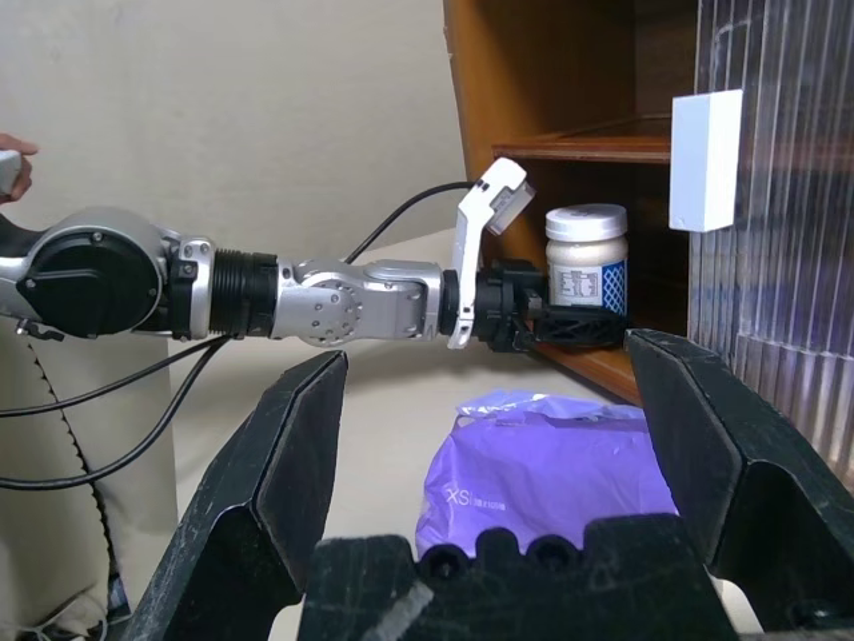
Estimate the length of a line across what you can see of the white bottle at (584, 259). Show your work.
Physical size ≈ 5.3 cm
Opposite edges: (547, 259), (626, 259)
Size in pixels = 626 − 547 = 79 px
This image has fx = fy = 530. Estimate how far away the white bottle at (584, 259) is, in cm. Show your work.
Depth = focal length × physical size ÷ size in pixels = 530 × 5.3 ÷ 79 = 35.6 cm
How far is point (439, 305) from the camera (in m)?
0.36
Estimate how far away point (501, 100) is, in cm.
41.6
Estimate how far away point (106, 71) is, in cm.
81.7
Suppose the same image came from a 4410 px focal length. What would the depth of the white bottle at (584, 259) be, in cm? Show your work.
Depth = focal length × physical size ÷ size in pixels = 4410 × 5.3 ÷ 79 = 295.9 cm
